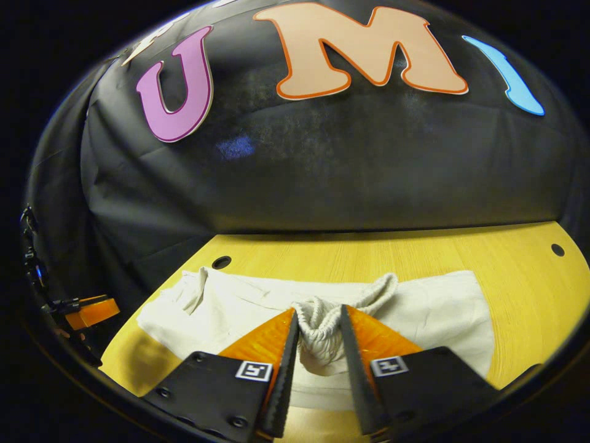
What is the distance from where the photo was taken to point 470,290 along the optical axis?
0.164m

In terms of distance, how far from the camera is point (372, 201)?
34.0 cm

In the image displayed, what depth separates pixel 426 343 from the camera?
5.38 inches

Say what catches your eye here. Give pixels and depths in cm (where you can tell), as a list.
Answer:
- trousers [425,307]
- table [536,295]
- ribbed cuffs [319,329]: 10.9 cm

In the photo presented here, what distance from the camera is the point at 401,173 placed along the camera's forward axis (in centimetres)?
29.1

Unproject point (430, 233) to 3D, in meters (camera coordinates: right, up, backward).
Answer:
(0.300, -0.029, -0.364)

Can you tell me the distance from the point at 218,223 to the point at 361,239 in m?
0.363

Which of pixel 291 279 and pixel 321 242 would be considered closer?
pixel 291 279

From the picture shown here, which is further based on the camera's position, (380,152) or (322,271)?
(322,271)

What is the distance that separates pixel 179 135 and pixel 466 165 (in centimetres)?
56.9

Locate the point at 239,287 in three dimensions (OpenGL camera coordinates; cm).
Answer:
(-9.0, -11.6, -28.7)

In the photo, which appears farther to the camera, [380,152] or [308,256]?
[308,256]

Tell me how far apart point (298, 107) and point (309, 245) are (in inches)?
12.44

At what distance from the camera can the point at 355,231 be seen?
0.403 metres

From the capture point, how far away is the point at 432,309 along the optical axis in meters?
0.167

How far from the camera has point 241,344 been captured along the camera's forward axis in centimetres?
8.1

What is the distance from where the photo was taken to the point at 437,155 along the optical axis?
249 millimetres

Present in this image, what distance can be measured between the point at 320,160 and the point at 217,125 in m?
0.213
